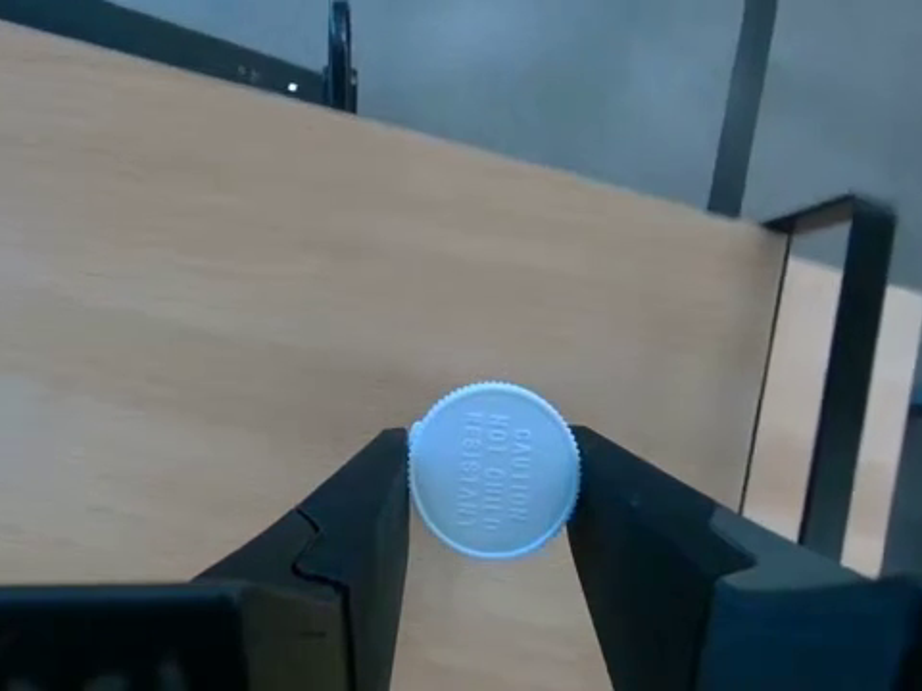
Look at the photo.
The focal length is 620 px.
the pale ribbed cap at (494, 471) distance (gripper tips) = 16 millimetres.
